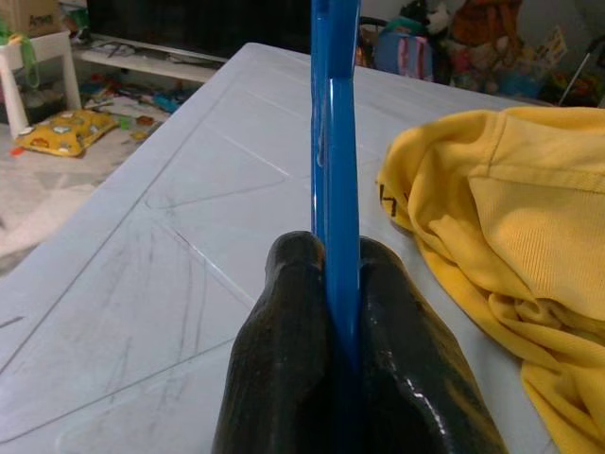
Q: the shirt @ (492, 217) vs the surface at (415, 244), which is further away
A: surface at (415, 244)
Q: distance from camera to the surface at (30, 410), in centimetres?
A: 13.3
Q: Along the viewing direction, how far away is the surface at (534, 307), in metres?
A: 0.190
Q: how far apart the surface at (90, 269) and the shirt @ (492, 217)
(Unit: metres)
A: 0.209
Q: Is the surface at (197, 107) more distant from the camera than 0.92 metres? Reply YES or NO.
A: NO
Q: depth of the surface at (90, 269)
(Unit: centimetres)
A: 19.0
